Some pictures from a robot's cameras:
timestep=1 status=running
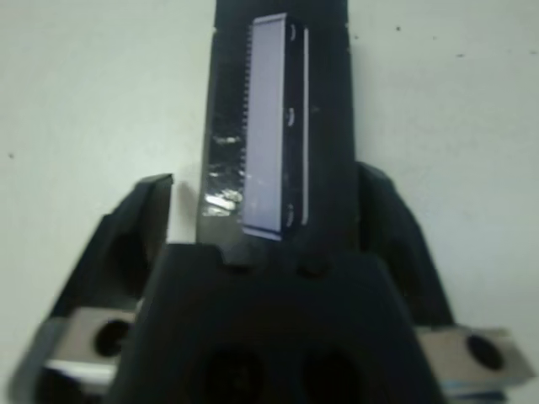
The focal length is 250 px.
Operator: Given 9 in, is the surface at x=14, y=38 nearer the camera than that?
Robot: Yes
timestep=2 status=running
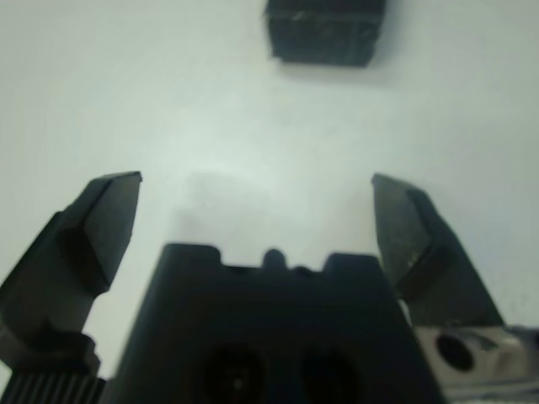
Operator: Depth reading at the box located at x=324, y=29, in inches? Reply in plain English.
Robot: From the viewpoint of this photo, the box located at x=324, y=29 is 4.8 in away.
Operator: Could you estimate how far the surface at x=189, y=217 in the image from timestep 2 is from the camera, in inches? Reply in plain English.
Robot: In camera coordinates, the surface at x=189, y=217 in the image from timestep 2 has a depth of 5.3 in.
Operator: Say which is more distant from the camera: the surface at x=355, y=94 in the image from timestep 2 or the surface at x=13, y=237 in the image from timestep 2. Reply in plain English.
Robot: Comparing the surface at x=355, y=94 in the image from timestep 2 with the surface at x=13, y=237 in the image from timestep 2, the object at greater depth is the surface at x=13, y=237 in the image from timestep 2.
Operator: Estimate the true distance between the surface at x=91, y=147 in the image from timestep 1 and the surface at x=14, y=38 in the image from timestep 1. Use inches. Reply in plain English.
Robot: The distance of the surface at x=91, y=147 in the image from timestep 1 from the surface at x=14, y=38 in the image from timestep 1 is about 3.3 in.
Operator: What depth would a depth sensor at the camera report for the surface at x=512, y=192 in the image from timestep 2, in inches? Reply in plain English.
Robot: Along the camera's viewing axis, the surface at x=512, y=192 in the image from timestep 2 is 4.1 in out.
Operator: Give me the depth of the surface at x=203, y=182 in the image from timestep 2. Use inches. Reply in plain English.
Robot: From where the picture was taken, the surface at x=203, y=182 in the image from timestep 2 is about 5.4 in away.
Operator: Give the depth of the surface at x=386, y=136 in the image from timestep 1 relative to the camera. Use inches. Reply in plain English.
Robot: The distance between the camera and the surface at x=386, y=136 in the image from timestep 1 comes out to 4.2 in.
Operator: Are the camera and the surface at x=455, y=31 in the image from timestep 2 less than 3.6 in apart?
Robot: No
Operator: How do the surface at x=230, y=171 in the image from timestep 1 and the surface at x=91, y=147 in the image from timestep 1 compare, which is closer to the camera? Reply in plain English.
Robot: Of the surface at x=230, y=171 in the image from timestep 1 and the surface at x=91, y=147 in the image from timestep 1, the lower depth value goes to the surface at x=230, y=171 in the image from timestep 1.
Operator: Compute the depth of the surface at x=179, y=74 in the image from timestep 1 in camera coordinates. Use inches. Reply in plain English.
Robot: The surface at x=179, y=74 in the image from timestep 1 lies at roughly 4.6 in from the camera.
